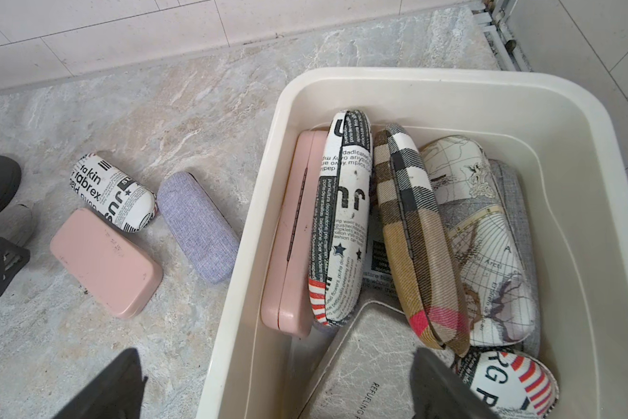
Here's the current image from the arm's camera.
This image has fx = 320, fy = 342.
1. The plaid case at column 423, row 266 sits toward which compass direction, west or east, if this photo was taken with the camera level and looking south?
west
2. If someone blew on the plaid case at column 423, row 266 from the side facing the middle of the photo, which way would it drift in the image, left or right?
right
